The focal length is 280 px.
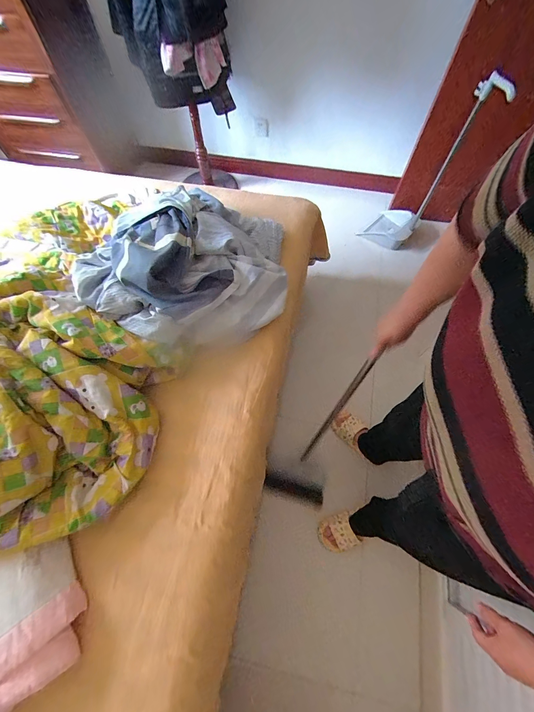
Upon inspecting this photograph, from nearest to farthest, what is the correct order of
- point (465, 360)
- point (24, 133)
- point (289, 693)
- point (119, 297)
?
1. point (465, 360)
2. point (119, 297)
3. point (289, 693)
4. point (24, 133)

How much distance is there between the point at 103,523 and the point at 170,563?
0.17m

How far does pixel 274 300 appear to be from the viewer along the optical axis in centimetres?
76.9

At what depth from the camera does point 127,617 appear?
529 mm

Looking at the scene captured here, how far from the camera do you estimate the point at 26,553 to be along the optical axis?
538mm

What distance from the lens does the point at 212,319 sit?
72.5 cm

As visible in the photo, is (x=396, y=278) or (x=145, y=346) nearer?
(x=145, y=346)

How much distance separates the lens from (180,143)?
5.913 feet

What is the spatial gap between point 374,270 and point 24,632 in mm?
1844

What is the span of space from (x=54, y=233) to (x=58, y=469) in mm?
708

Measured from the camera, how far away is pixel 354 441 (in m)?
1.15

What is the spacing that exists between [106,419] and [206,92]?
167.9 cm

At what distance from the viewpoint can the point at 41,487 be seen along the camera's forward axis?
57.4 cm

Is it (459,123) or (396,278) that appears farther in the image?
(396,278)

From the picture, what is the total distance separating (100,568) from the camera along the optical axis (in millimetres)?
569

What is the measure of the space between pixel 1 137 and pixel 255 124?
1552mm

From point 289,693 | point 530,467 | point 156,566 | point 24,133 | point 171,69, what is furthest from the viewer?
point 24,133

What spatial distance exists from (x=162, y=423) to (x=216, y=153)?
176.8 centimetres

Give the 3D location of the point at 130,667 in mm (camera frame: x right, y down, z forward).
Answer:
(-237, 541, 493)

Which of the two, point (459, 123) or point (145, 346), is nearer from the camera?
point (145, 346)

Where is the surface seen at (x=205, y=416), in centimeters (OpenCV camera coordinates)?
(-15.7, 15.4, 72.3)

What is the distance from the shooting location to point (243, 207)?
92.1 centimetres

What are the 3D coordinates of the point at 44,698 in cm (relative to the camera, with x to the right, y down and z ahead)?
(-38.0, 58.6, 48.4)
